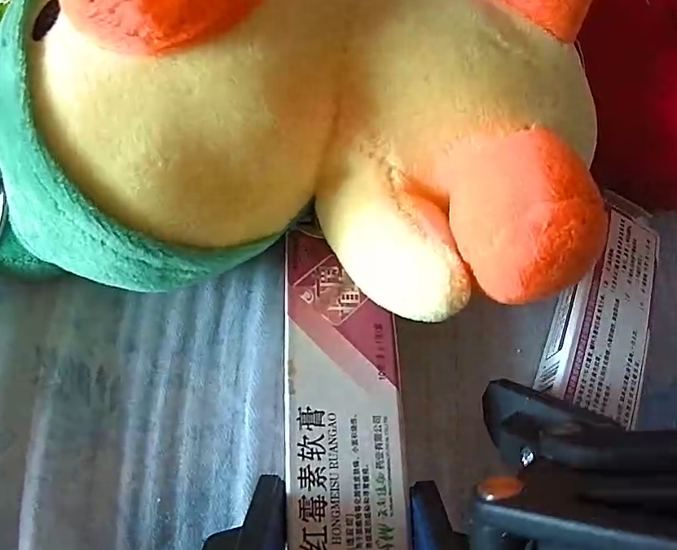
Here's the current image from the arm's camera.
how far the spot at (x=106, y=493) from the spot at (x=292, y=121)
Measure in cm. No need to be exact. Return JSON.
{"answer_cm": 10}

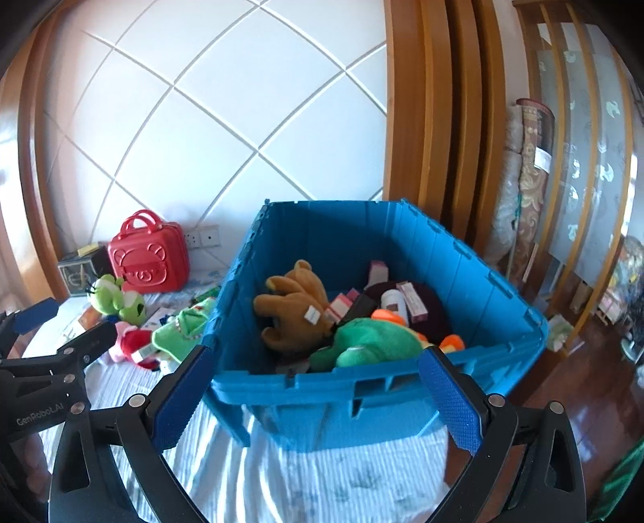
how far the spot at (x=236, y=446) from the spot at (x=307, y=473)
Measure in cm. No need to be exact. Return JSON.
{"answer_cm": 14}

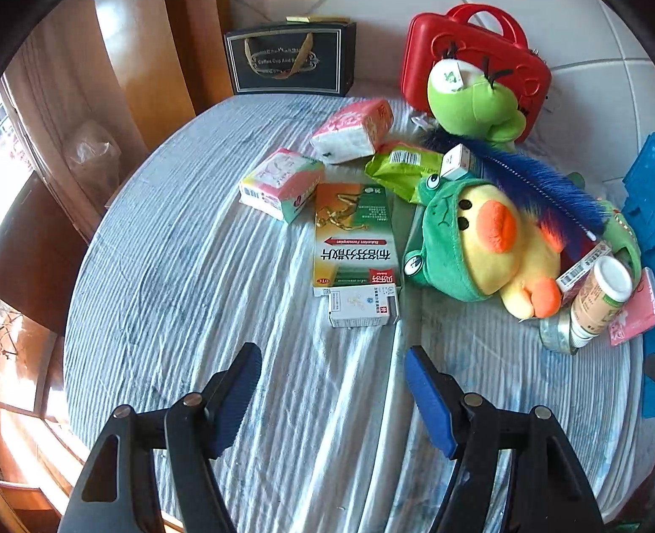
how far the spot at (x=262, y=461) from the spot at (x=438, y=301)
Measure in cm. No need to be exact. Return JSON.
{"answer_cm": 22}

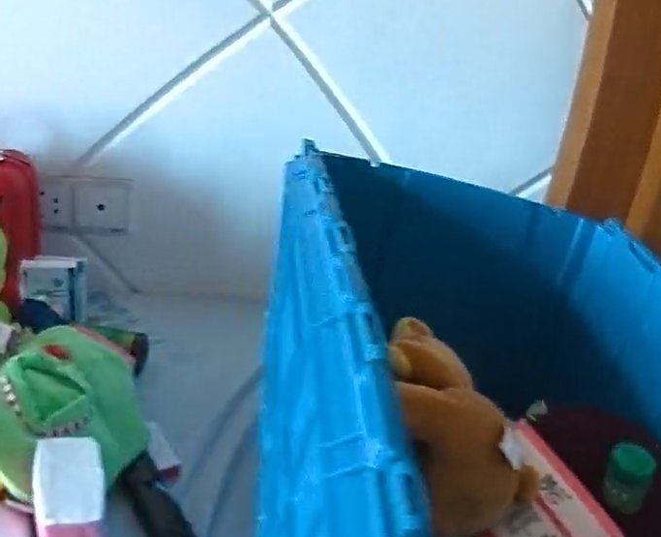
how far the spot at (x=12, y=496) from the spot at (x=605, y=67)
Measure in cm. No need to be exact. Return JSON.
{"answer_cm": 76}

